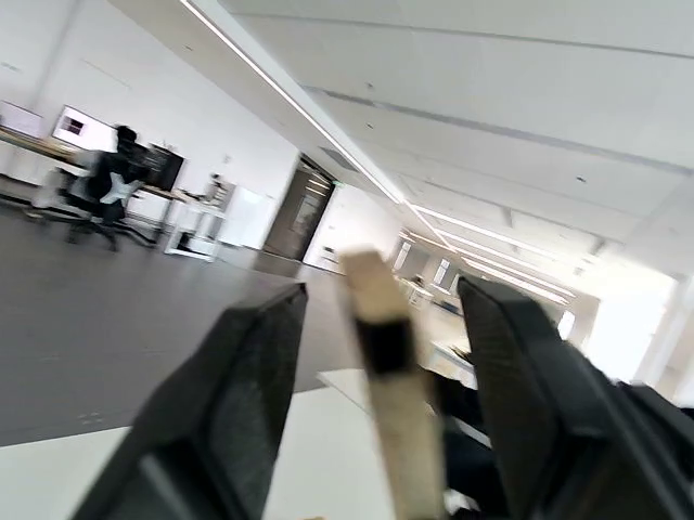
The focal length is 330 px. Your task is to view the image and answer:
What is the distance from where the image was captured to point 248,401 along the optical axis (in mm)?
62

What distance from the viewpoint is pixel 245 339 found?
0.205 feet

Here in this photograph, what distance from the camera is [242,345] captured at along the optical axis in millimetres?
61

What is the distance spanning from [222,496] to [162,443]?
1.7 centimetres

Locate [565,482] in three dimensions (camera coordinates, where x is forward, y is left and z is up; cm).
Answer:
(5.4, -3.3, -3.4)

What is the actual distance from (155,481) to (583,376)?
0.235ft

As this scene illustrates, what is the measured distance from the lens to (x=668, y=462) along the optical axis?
47mm

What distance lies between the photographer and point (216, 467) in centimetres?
5.5

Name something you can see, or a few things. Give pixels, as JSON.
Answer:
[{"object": "slotted leg", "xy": [392, 368]}]

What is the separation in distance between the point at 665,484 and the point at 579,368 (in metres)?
0.02

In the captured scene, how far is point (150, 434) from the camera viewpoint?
0.05 m

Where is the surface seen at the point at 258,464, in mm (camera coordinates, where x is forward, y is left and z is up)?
(68, 22, -39)

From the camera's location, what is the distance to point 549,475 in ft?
0.18

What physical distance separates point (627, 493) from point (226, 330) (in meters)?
0.07

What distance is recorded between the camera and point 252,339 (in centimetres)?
6.4
